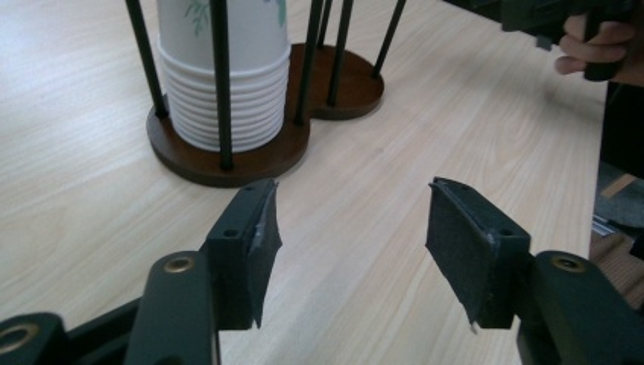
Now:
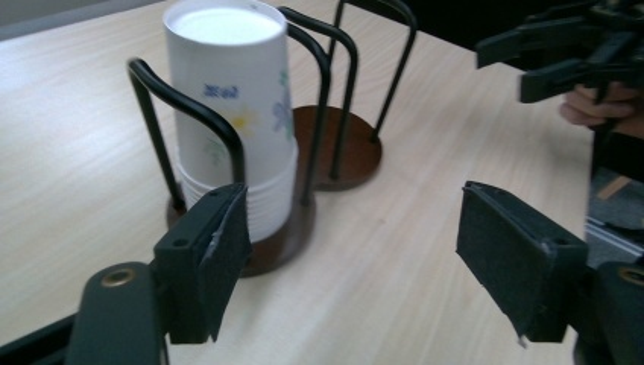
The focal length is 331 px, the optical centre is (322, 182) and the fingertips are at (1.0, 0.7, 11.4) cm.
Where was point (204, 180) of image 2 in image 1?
[184, 58]
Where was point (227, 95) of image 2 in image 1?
out of view
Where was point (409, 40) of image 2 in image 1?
out of view
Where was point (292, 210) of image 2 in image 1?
[283, 126]
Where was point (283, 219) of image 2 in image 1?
[273, 131]
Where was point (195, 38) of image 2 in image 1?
out of view
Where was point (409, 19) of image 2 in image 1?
out of view
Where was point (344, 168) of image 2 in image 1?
[341, 97]
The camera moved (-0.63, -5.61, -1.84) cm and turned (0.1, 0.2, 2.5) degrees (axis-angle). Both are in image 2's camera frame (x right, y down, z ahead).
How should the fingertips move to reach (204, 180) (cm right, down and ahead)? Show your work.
In image 1: (184, 58)
Lens distortion: small
Without the rotation = (184, 58) rotated by (-0.1, -0.2, -2.5) degrees = (177, 65)
Shift in y = 65 - 180 = -115 px
Pixels from centre = 65 - 182 = -117 px
Depth = (focal length * move down - pixels from centre * move ahead) / shift = (331 * (-5.61) - (-117) * (-1.84)) / (-115) = (-1856.91 - 215.28) / (-115) = -2072.19 / (-115) = 18.0 cm
Right of the camera = (x - centre x) * depth / focal length = (204 - 322) * 18.0 / 331 = -6.4 cm
Down from the camera = (y - centre y) * depth / focal length = (180 - 182) * 18.0 / 331 = -0.1 cm
Offset = (right, down, depth) - fingertips = (-6.4, -0.1, 18.0) - (1.0, 0.7, 11.4) = (-7.4, -0.8, 6.6) cm
Between the fingers? no
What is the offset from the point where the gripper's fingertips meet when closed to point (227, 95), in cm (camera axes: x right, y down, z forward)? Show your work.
In image 1: out of view, so can't triangulate
Depth ~ 14.4 cm
Right of the camera = (x - centre x) * depth / focal length = (227 - 322) * 14.4 / 331 = -4.1 cm
Down from the camera = (y - centre y) * depth / focal length = (95 - 182) * 14.4 / 331 = -3.8 cm
Offset = (right, down, depth) - fingertips = (-4.1, -3.8, 14.4) - (1.0, 0.7, 11.4) = (-5.1, -4.5, 3.0) cm
Between the fingers? no
